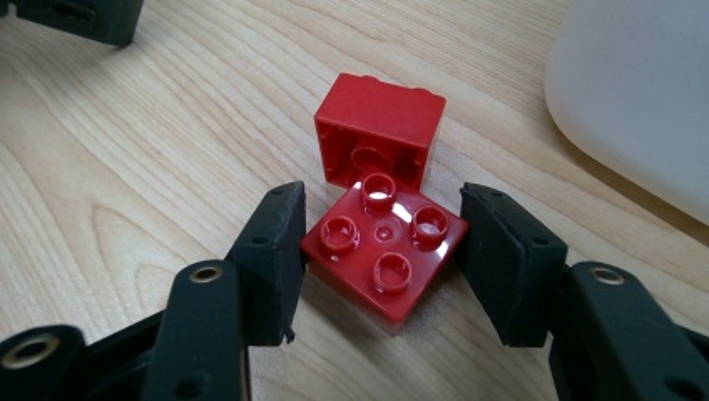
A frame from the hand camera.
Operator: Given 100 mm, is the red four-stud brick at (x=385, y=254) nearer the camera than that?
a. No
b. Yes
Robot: b
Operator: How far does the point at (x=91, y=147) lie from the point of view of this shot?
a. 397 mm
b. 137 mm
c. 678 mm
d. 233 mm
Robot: b
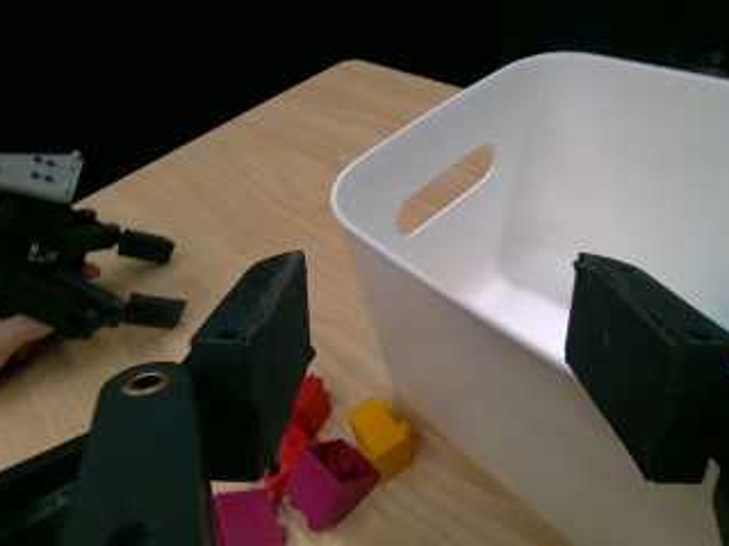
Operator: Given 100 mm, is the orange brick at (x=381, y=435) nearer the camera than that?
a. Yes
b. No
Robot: b
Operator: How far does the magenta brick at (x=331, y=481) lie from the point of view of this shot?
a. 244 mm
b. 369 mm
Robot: a
